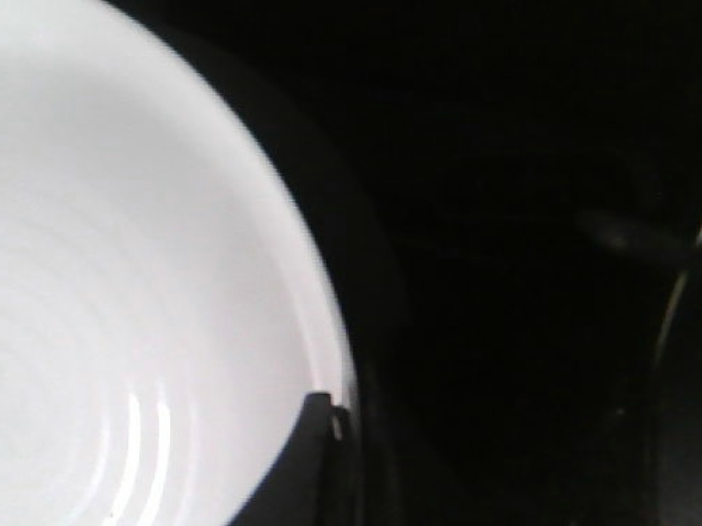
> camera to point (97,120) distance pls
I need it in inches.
Roughly 5in.
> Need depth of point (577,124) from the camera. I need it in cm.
Somewhere near 13cm.
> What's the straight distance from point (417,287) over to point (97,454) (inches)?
About 3in.
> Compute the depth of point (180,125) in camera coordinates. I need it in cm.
Around 13cm.
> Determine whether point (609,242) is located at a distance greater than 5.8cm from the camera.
yes
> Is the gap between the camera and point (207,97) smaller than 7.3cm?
no
